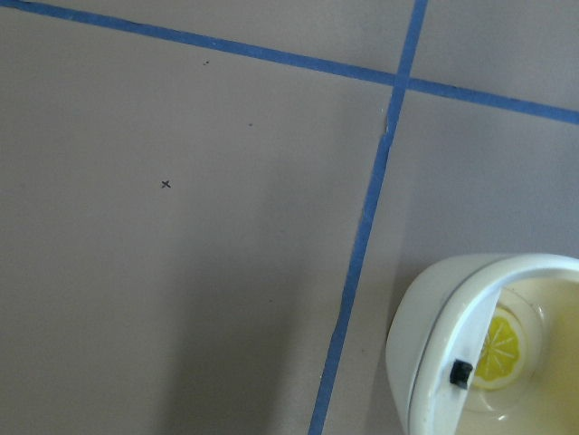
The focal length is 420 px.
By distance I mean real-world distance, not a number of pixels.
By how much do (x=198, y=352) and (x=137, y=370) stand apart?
0.053 m

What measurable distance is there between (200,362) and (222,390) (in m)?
0.028

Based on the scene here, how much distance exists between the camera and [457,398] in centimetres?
20.0

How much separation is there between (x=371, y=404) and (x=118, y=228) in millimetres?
248

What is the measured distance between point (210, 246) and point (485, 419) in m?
0.250

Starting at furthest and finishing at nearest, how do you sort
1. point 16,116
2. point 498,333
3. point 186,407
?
point 16,116 > point 186,407 > point 498,333

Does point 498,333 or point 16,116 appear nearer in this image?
point 498,333

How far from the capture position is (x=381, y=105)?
13.24 inches

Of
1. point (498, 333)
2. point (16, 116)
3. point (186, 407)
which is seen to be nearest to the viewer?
point (498, 333)

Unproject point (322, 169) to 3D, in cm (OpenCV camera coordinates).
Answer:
(2.6, -3.7, 33.7)

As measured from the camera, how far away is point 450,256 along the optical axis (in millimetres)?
327

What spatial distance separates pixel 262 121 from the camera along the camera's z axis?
1.124ft

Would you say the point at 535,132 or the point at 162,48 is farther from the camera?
the point at 162,48

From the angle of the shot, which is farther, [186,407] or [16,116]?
[16,116]

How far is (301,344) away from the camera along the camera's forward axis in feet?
1.087

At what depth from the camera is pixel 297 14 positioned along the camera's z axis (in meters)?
0.346

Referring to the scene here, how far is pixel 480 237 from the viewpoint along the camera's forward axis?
0.326 m

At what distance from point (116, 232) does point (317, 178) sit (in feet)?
0.565

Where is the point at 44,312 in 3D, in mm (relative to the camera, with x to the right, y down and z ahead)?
(-205, 80, 348)

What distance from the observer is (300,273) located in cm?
33.5

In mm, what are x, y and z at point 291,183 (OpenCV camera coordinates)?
(1, -26, 339)

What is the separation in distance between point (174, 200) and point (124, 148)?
0.203 feet

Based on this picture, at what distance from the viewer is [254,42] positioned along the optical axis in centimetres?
34.7
